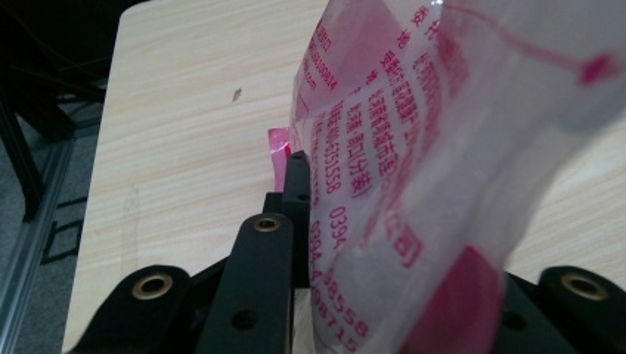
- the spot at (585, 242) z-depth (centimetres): 16
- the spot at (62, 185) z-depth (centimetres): 104
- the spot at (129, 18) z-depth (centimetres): 35
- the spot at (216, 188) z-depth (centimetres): 20
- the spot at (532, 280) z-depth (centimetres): 15
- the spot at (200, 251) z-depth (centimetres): 18
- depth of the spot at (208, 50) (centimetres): 30
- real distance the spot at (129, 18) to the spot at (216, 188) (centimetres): 28
